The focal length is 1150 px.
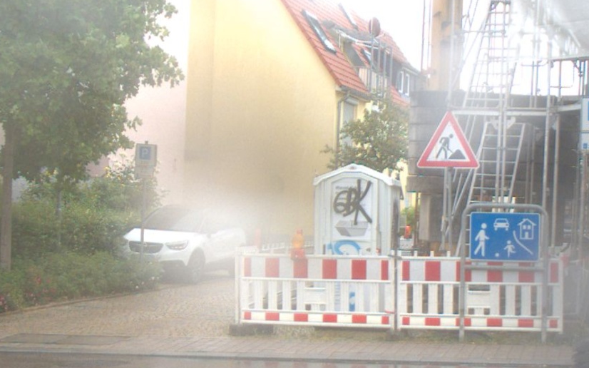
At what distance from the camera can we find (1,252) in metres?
21.3

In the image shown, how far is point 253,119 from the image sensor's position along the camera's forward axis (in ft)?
137

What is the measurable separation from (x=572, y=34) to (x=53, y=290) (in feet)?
31.5

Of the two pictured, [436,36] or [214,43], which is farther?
[214,43]

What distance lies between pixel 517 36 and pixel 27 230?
10.6 metres

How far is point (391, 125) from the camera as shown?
1523 inches

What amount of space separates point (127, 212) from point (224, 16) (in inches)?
652

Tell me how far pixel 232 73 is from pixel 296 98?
2.61 meters

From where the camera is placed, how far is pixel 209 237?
84.6ft

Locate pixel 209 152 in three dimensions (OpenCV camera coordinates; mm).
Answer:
(-3071, -1066, 42079)

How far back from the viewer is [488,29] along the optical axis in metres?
15.6

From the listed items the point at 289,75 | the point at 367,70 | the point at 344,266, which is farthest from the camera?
the point at 367,70

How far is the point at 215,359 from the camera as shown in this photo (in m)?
13.5

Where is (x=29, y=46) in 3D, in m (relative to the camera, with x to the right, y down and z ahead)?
(-4.07, -2.02, 18.17)

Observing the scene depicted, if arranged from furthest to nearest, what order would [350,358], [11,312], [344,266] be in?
[11,312] > [344,266] > [350,358]

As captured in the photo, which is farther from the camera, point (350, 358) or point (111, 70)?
point (111, 70)

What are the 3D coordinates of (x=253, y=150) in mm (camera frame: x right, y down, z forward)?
(-1471, -1159, 41627)

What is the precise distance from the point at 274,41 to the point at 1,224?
21.5 meters

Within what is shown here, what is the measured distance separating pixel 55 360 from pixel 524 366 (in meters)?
5.37

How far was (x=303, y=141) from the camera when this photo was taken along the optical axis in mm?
41047

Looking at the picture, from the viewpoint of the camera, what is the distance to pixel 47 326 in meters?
16.6

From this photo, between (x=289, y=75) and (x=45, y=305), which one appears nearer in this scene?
(x=45, y=305)

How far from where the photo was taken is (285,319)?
15414 millimetres
